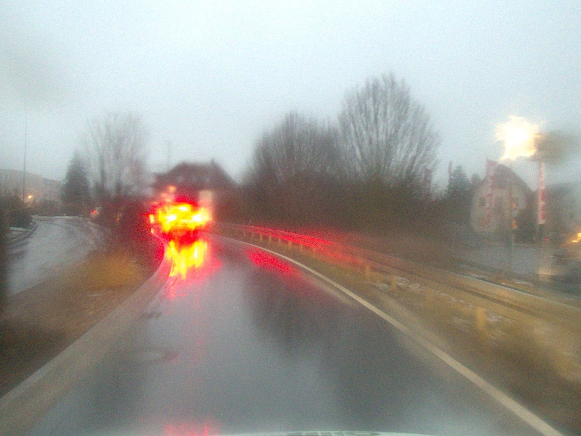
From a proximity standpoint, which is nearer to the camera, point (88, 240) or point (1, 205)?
point (1, 205)

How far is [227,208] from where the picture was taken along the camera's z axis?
140 ft

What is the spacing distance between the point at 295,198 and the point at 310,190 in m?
1.66

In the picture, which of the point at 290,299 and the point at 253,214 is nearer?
the point at 290,299

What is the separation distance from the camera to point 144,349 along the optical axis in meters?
6.57

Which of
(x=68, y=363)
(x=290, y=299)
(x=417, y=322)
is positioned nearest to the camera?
(x=68, y=363)

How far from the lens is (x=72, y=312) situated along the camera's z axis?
7.81m

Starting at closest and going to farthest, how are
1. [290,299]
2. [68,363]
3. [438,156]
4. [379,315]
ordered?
[68,363]
[379,315]
[438,156]
[290,299]

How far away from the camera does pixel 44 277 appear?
1042cm

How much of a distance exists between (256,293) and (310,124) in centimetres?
1033

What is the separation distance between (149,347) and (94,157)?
780 cm

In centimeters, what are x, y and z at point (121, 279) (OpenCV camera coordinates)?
(-303, 105, 1059)

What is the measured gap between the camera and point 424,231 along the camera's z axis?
37560mm

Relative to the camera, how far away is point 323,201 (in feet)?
112

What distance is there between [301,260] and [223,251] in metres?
25.2

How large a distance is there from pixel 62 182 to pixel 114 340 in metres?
7.40

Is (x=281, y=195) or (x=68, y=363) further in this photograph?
(x=281, y=195)

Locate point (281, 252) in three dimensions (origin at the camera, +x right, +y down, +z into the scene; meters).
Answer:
(-0.33, 1.23, 21.93)

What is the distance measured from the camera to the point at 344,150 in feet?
74.1

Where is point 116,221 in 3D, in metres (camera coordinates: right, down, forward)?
(-4.01, 0.07, 13.64)

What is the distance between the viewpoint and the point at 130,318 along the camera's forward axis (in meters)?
8.15

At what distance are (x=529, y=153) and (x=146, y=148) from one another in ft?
30.9

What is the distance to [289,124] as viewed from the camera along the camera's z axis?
3476 cm
